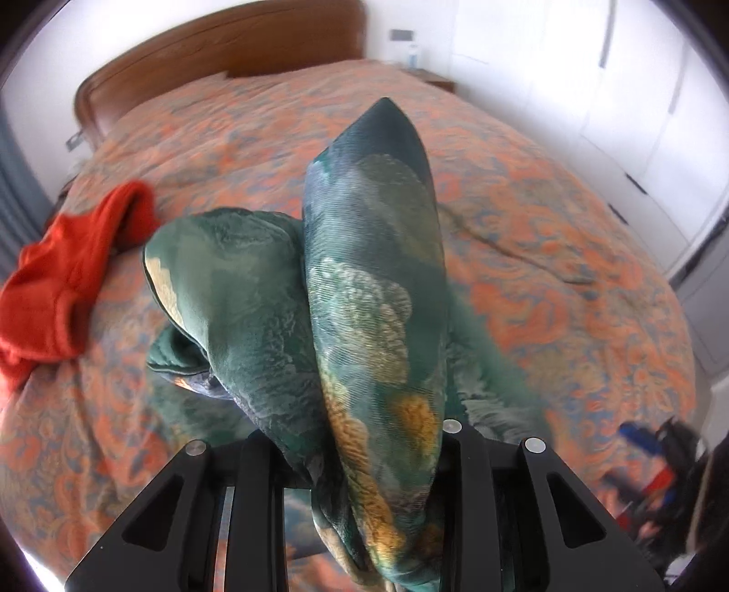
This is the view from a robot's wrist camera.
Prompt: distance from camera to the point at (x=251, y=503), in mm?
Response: 52mm

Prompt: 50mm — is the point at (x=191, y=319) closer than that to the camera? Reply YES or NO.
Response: NO

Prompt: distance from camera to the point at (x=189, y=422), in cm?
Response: 25.5cm

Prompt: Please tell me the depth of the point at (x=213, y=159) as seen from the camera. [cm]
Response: 56.3cm

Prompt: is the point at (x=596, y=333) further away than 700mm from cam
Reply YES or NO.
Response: NO

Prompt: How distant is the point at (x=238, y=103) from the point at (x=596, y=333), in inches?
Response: 49.8in

